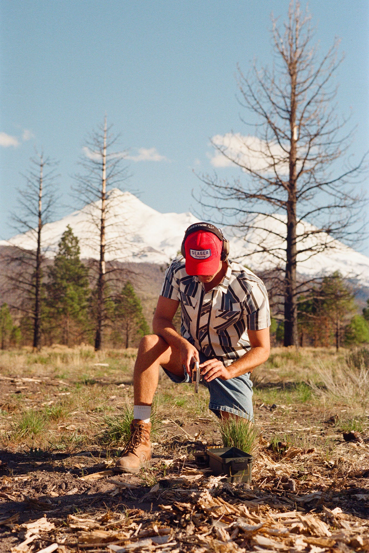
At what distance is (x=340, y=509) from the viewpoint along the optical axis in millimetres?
2432

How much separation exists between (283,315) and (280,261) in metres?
1.89

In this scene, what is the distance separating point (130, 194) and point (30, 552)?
65.5 ft

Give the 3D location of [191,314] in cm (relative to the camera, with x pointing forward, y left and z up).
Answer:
(350, -6, -30)

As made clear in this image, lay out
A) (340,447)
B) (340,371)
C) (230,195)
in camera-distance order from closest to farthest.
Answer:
(340,447) → (340,371) → (230,195)

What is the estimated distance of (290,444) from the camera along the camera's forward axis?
3592mm

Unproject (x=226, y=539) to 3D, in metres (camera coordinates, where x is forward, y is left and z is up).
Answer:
(2.02, -0.19, -1.18)

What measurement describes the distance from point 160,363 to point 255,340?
0.74 metres

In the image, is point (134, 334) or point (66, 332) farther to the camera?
point (134, 334)

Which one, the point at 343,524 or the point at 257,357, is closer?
the point at 343,524

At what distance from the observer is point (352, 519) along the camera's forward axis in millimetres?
2379

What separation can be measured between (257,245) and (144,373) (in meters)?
10.8

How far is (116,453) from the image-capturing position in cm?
350

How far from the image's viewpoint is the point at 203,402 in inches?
207

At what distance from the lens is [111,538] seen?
2.10 meters

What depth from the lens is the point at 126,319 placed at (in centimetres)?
4928

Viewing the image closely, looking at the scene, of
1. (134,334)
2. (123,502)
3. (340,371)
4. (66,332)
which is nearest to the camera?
(123,502)

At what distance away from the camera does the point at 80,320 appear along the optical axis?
43094 millimetres

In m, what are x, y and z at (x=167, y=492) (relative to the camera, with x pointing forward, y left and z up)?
(2.60, 0.10, -1.25)

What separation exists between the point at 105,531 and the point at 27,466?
4.75 feet

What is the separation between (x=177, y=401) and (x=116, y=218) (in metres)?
17.4

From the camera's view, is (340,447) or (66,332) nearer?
(340,447)

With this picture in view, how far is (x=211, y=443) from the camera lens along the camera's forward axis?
3.80 meters
